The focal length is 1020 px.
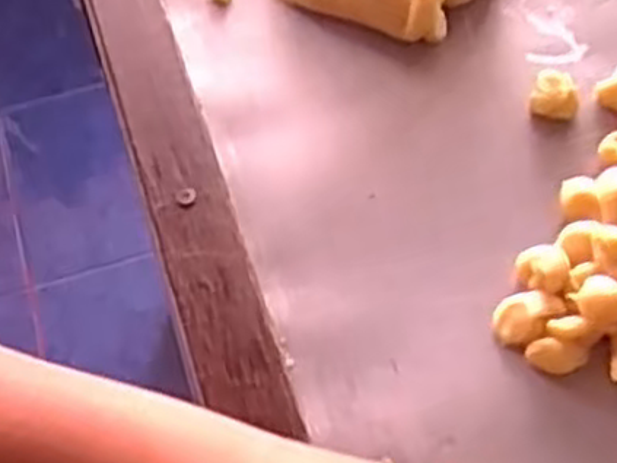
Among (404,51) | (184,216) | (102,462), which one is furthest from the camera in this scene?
(404,51)

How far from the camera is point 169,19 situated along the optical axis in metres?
0.533

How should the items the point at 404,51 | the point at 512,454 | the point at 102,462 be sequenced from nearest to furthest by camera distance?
the point at 102,462 → the point at 512,454 → the point at 404,51

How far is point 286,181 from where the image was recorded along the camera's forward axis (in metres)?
0.484

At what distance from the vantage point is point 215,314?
438 millimetres

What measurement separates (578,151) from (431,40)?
0.313ft

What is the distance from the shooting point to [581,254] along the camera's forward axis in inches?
17.50

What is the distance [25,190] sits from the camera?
4.932 feet

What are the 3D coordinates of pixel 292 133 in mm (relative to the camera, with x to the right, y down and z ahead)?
(-8, -48, 500)

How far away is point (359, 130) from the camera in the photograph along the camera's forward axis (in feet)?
1.641

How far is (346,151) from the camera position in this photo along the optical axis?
494 mm

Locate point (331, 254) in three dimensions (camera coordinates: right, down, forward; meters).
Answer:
(0.011, 0.011, 0.463)

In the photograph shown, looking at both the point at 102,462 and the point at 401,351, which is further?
the point at 401,351

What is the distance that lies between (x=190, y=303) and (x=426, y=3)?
0.193 metres

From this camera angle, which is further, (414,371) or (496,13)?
(496,13)

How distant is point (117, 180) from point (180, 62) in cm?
102.3

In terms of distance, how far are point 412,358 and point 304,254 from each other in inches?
2.73

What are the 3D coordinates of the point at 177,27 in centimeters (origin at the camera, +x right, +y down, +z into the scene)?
(-6.9, -10.7, 53.2)

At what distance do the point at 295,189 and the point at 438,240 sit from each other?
0.234ft

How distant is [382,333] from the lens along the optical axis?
0.441 meters

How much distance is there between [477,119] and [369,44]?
7.1cm

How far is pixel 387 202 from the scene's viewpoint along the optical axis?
480 millimetres

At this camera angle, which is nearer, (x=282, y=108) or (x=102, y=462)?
(x=102, y=462)
